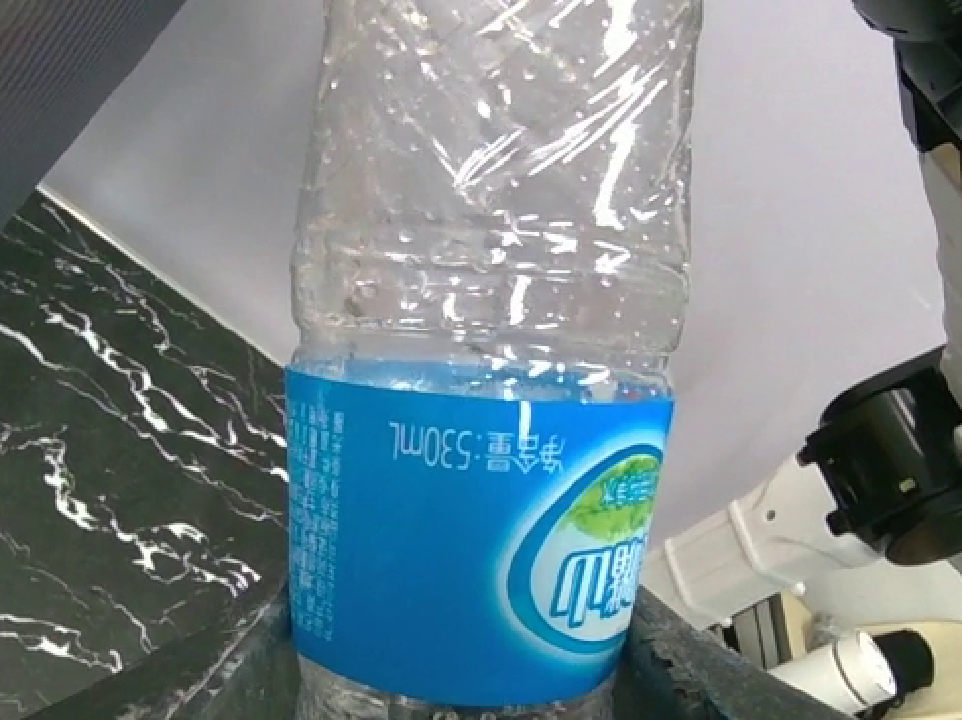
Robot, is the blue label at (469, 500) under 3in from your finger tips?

Yes.

